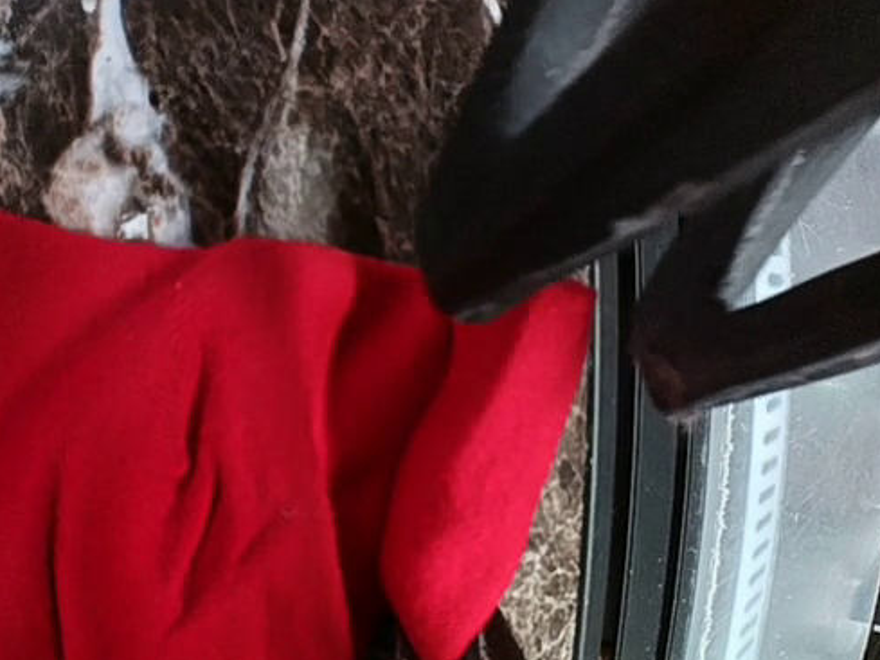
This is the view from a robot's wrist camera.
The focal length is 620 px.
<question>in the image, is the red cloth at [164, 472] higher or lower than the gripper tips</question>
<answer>higher</answer>
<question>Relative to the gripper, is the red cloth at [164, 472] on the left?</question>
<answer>yep</answer>
